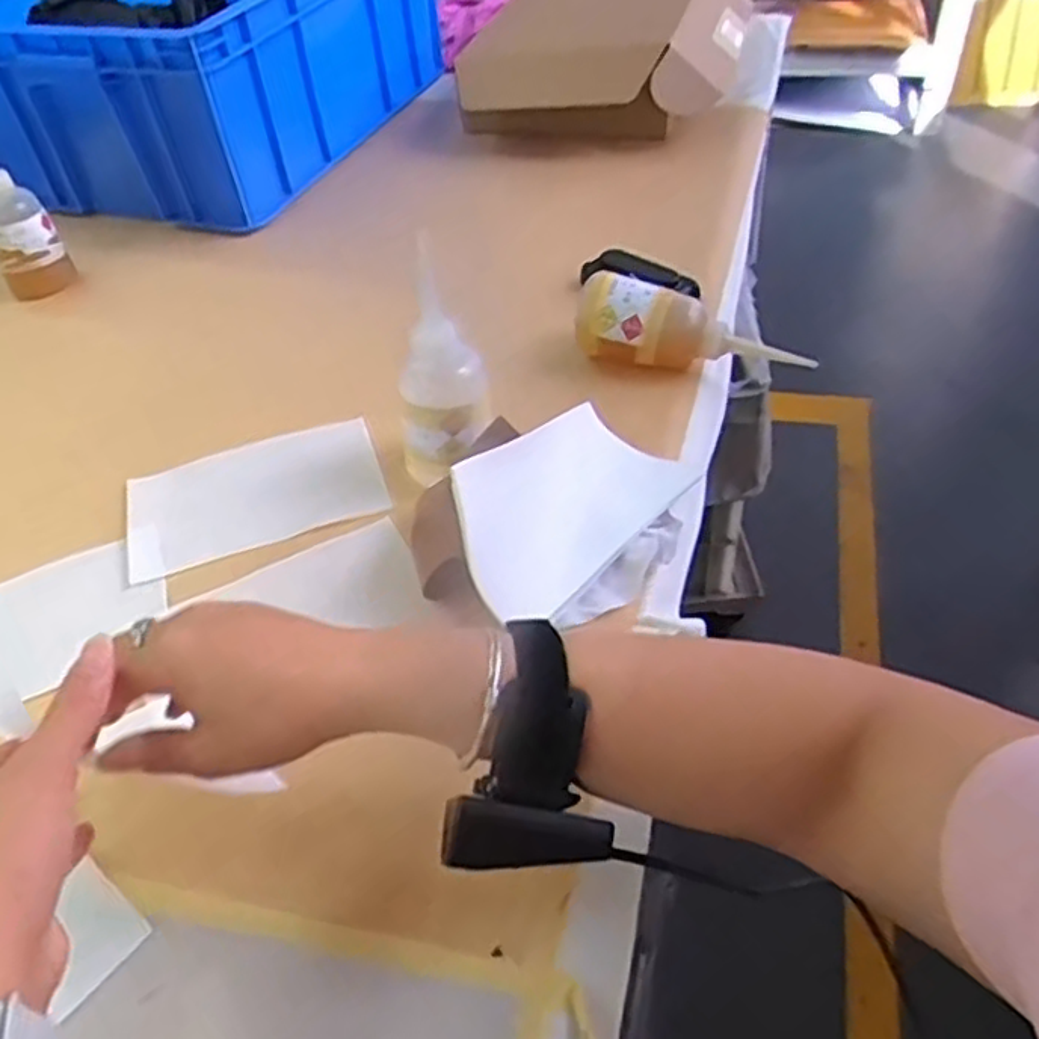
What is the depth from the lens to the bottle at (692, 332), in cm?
68.2
